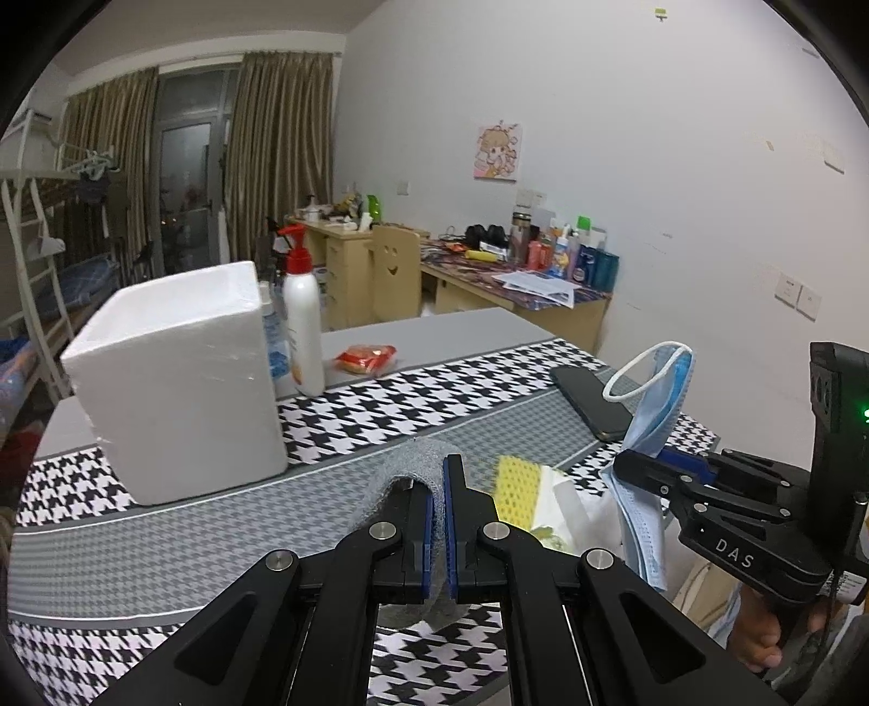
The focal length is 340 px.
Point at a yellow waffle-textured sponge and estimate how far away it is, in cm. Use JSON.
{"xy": [514, 489], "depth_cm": 27.6}
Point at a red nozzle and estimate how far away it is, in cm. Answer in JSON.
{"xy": [298, 262], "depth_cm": 31.8}
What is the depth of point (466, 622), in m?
0.18
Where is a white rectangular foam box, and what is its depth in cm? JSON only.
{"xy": [180, 380], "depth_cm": 18.5}
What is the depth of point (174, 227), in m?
2.49
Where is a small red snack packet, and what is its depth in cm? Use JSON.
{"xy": [367, 359], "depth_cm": 43.6}
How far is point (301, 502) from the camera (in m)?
0.26
